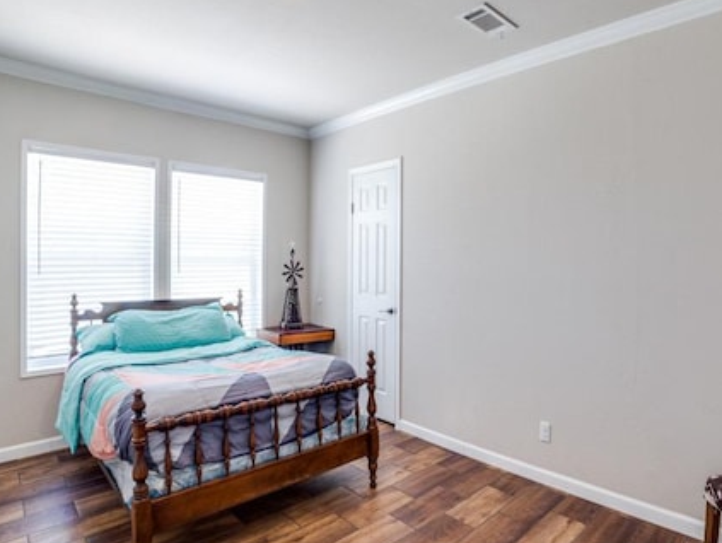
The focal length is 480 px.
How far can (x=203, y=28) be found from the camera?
9.41 feet

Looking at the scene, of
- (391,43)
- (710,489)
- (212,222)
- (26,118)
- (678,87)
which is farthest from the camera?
(212,222)

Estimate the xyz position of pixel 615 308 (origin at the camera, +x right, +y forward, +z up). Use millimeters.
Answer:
(1461, 2594, -207)

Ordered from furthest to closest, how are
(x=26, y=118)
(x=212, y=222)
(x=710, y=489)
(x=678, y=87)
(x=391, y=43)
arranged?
(x=212, y=222) → (x=26, y=118) → (x=391, y=43) → (x=678, y=87) → (x=710, y=489)

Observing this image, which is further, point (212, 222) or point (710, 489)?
point (212, 222)

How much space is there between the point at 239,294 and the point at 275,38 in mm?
2351

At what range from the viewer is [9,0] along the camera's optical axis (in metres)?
2.68

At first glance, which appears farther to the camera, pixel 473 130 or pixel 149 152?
pixel 149 152

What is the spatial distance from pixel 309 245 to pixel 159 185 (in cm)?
155

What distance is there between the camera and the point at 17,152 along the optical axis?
357 centimetres

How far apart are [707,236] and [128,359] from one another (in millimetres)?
3453

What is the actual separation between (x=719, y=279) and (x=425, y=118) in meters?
2.34

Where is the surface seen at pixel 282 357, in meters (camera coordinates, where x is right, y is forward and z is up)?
(-0.51, 3.29, -0.58)

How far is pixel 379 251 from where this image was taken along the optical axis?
4179 mm

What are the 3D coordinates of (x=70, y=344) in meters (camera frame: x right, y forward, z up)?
(-2.13, 3.77, -0.53)

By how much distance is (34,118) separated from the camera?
11.9 ft

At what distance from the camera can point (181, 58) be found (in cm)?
334

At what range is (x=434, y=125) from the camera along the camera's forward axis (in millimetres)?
3654

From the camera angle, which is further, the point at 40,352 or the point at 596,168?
the point at 40,352

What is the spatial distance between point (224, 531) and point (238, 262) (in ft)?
8.40

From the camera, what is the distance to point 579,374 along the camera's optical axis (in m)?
2.76

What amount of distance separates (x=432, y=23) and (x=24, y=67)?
289 cm

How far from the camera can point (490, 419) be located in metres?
3.28
